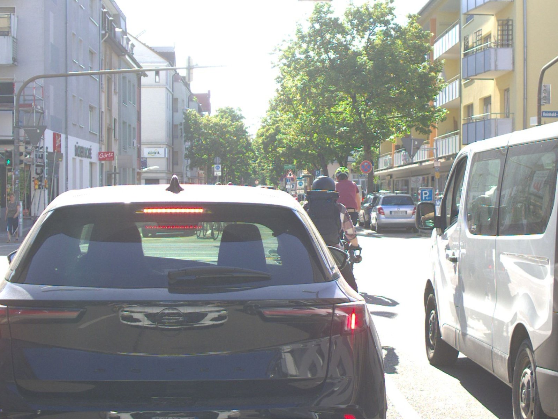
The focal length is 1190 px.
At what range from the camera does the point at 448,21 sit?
68230 millimetres

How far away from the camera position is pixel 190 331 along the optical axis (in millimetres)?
4528

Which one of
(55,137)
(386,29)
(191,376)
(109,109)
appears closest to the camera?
(191,376)

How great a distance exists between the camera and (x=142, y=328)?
14.6 ft

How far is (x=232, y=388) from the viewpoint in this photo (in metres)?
4.53

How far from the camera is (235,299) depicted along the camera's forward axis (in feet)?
14.9

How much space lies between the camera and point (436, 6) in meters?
68.6

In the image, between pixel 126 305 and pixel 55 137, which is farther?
pixel 55 137

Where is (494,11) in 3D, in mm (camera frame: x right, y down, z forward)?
(9042, -8265, 50351)

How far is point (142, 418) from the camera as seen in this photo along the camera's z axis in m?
4.47

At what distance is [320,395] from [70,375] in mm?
984

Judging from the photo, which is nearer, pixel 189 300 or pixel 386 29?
pixel 189 300

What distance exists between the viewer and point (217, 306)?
458 cm

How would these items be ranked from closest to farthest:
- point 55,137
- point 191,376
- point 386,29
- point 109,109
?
point 191,376, point 55,137, point 386,29, point 109,109

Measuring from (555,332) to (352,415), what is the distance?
92.1 inches

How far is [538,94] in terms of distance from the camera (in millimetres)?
46989

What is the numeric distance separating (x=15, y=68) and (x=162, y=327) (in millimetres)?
43757

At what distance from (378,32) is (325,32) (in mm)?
3451

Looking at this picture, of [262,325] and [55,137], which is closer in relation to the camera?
[262,325]

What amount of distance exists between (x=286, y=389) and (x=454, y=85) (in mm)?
54122

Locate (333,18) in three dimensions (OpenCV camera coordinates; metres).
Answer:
(2.56, -8.86, 55.94)

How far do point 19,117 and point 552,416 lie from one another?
40793 mm

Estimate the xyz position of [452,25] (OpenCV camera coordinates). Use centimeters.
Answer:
(989, -1040, 6827)
